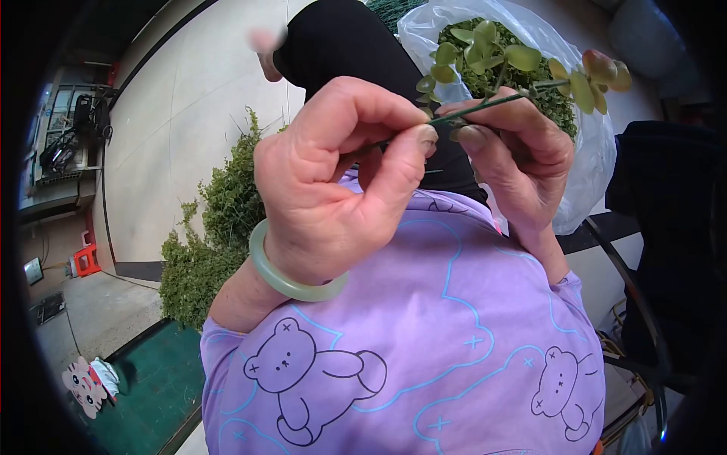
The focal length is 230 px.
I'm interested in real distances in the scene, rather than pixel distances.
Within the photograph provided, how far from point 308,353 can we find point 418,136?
0.493 ft

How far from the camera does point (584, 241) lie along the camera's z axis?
0.70 m

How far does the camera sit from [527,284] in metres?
0.16

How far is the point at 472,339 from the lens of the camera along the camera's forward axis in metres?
0.15

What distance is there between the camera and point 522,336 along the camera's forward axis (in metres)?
0.14

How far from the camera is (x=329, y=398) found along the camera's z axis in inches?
4.72

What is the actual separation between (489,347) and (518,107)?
163 mm

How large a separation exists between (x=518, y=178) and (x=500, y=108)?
4.2cm

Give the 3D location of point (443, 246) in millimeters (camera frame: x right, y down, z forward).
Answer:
(60, 21, 200)

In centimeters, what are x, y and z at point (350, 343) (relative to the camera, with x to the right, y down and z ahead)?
(-1.8, 8.3, 14.5)

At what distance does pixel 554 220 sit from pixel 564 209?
3.3cm

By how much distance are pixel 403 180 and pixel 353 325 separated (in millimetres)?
109

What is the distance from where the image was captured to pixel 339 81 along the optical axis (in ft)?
0.24

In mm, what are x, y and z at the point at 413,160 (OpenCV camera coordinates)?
(16, -27, 100)

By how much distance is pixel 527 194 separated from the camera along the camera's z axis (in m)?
0.12

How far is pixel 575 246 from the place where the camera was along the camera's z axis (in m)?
0.70

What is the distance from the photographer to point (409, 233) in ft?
0.71
